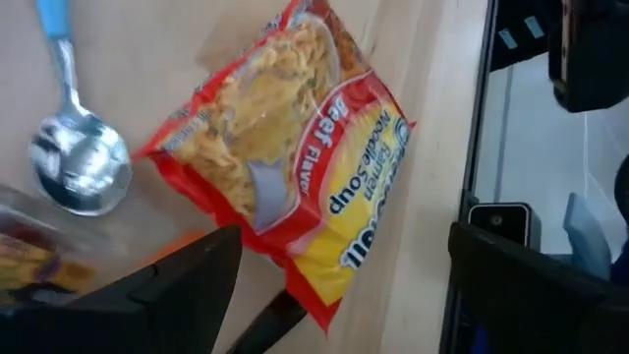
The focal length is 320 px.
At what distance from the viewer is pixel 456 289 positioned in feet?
0.81

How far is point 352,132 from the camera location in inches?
5.87

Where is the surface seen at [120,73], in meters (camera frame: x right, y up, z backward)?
(-0.080, 0.043, -0.128)

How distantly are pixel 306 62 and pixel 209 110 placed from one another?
5.0cm

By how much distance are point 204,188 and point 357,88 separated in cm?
8.8

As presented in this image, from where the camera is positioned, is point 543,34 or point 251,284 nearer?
point 251,284

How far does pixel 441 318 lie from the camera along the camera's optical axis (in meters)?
0.23

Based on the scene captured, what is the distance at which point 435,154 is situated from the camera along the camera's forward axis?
253 millimetres

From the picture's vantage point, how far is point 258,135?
0.410 ft

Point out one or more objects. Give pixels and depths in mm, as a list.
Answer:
- blue-handled metal spoon [80,156]: 109 mm

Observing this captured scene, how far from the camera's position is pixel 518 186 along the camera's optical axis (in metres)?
2.08

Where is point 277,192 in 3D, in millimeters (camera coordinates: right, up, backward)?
(-16, -5, -126)

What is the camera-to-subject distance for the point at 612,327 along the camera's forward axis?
0.177 feet

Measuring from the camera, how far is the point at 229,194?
0.12m

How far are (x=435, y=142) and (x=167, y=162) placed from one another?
0.687ft

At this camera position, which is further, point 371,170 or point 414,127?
point 414,127

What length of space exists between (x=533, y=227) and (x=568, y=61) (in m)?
0.12

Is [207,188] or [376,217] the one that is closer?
[207,188]
